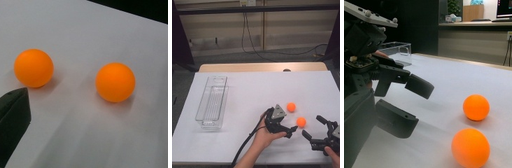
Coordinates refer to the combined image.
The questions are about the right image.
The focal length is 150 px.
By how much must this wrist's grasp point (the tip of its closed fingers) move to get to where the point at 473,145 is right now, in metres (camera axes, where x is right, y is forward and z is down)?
(0.033, 0.033, 0.053)

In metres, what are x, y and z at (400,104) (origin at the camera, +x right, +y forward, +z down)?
(-0.054, 0.299, 0.039)

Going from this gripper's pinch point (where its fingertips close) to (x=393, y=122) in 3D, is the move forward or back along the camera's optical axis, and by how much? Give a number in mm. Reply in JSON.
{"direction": "forward", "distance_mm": 19}

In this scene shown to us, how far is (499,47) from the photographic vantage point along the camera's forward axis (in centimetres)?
147.8

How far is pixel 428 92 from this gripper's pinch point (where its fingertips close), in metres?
0.114

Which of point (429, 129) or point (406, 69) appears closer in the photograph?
point (429, 129)

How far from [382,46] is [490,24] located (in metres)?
1.238

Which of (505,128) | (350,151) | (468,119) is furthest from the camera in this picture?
(468,119)

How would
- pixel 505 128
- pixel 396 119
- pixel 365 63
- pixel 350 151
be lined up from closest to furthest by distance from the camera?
pixel 350 151 < pixel 396 119 < pixel 365 63 < pixel 505 128

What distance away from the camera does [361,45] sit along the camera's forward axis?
0.158 m

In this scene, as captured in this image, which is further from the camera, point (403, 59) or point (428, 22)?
point (428, 22)

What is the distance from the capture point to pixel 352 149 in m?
0.062

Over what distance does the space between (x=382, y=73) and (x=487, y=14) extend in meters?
2.037

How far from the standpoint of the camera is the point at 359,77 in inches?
6.34

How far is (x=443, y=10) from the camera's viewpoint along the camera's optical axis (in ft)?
6.514

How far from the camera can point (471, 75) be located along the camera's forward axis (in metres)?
0.404

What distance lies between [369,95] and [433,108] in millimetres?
203

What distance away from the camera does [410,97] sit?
31.7cm

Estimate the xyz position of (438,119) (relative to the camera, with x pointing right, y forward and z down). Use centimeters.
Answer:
(1.8, 24.5, 5.7)

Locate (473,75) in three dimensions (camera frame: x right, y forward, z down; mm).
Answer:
(124, 409, -24)

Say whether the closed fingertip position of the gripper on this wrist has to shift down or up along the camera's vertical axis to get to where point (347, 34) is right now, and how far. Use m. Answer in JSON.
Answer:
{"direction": "up", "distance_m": 0.058}

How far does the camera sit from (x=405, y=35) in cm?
97.5

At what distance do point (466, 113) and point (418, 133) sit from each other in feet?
0.254

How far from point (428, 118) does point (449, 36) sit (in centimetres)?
172.8

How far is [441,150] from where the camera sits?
188mm

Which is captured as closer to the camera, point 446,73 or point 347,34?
point 347,34

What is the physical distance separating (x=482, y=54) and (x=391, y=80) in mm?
1572
